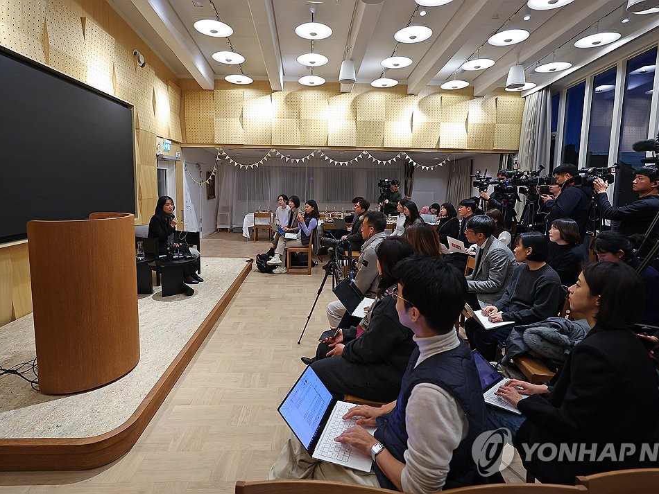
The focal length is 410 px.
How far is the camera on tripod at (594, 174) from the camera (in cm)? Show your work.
Edges: (574, 177), (614, 173)
True size ≈ 35.0 cm
Size in pixels = √((614 - 574)² + (177 - 173)²) = 40 px
Distance = focal length · true size / size in pixels = 410 · 35.0 / 40 = 358.8 cm
